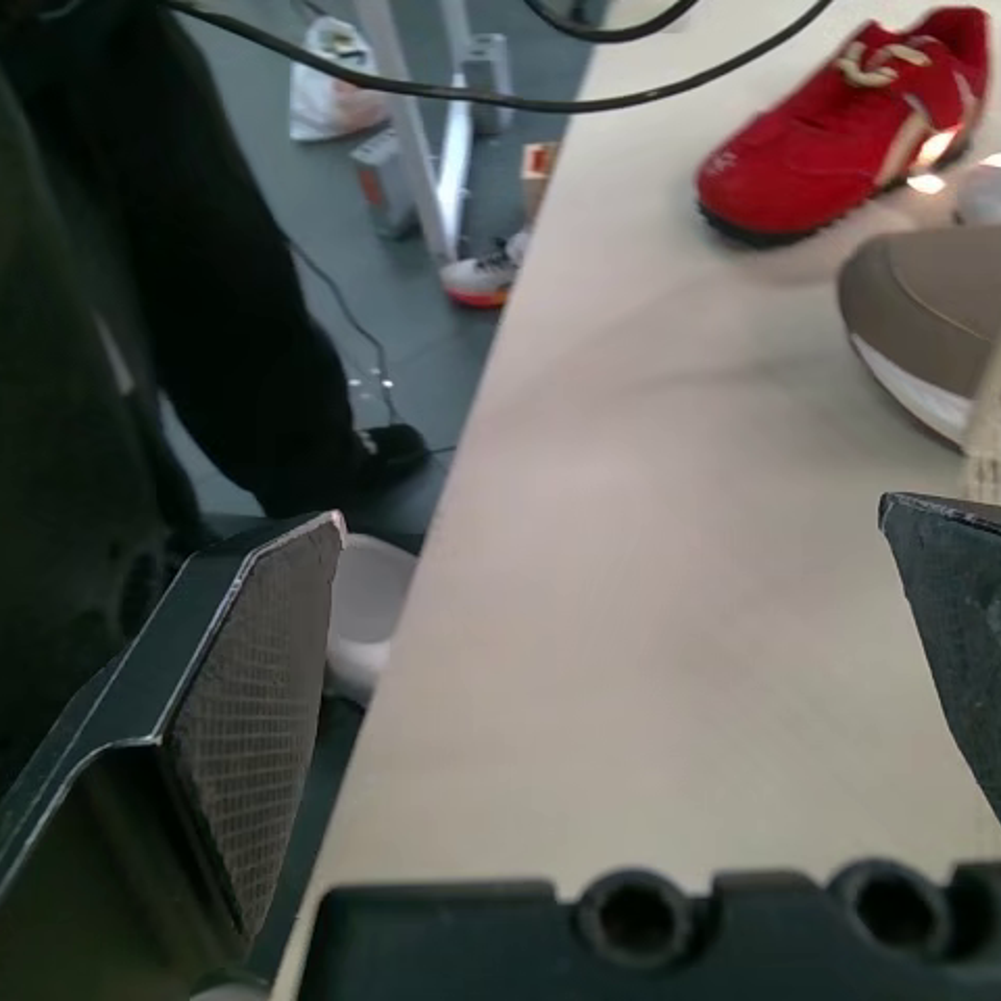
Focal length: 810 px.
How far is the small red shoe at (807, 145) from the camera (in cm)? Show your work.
True size ≈ 15.3 cm
Edge pixels: (700, 202), (987, 50)
Size in pixels = sqrt((987 - 700)^2 + (202 - 50)^2) = 325 px
Distance = focal length * true size / size in pixels = 810 * 15.3 / 325 = 38.1 cm
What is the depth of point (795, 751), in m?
0.264
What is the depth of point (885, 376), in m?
0.308
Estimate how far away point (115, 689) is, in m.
0.064
